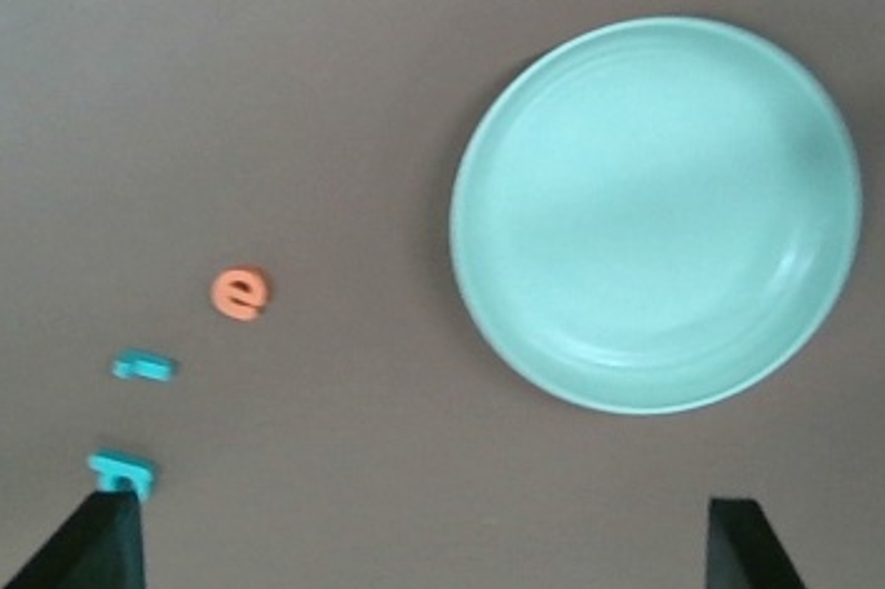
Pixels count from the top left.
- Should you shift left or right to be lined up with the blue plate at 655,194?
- Right
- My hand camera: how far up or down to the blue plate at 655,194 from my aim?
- Up 0.3 inches
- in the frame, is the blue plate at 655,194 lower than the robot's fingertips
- No
